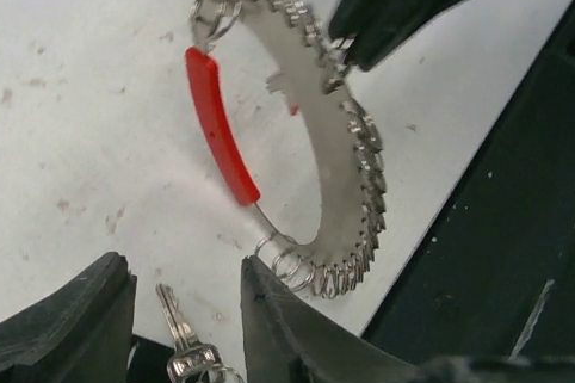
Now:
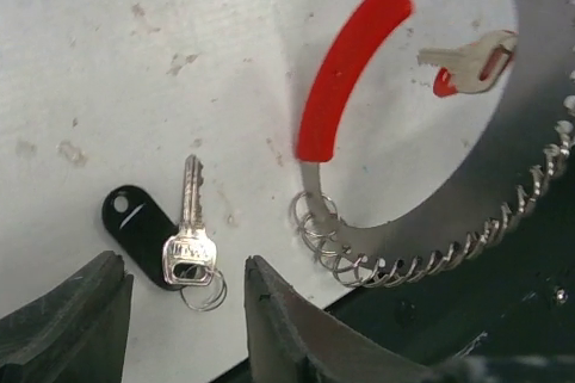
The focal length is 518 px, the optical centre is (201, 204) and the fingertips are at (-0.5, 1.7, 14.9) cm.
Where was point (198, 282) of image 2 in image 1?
out of view
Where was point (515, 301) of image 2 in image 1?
[568, 230]
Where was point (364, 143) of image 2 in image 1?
[284, 182]
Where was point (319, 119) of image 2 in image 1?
[233, 173]
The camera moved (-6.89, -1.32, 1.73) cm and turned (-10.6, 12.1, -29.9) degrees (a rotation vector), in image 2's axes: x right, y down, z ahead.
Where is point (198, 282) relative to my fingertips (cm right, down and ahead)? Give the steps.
Same point in image 1: out of view, so can't triangulate
Depth by eye ≈ 21.1 cm
Right of the camera = (x - centre x) * depth / focal length = (198 - 201) * 21.1 / 518 = -0.1 cm
Down from the camera = (y - centre y) * depth / focal length = (282 - 204) * 21.1 / 518 = 3.2 cm
Offset = (right, down, depth) - fingertips = (-0.1, 3.2, 21.1) - (-0.5, 1.7, 14.9) = (0.4, 1.5, 6.2) cm
Would the fingertips close on that exact spot? no
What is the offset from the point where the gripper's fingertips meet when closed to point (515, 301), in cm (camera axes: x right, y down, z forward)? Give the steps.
Same point in image 1: (568, 230)
Lens distortion: small
Corrected for the turn = (568, 230) rotated by (10.6, -12.1, 29.9) degrees = (392, 272)
Parallax in x = 392 - 515 = -123 px
Pixels from centre = 392 - 201 = 191 px
Depth = (focal length * move right - pixels from centre * move ahead) / parallax = (518 * (-6.89) - 191 * 1.73) / (-123) = (-3569.02 - 330.43) / (-123) = -3899.45 / (-123) = 31.7 cm
Right of the camera ≈ 19.5 cm
Down from the camera ≈ 6.0 cm
Offset = (right, down, depth) - fingertips = (19.5, 6.0, 31.7) - (-0.5, 1.7, 14.9) = (20.0, 4.3, 16.8) cm
Would the fingertips close on that exact spot? no
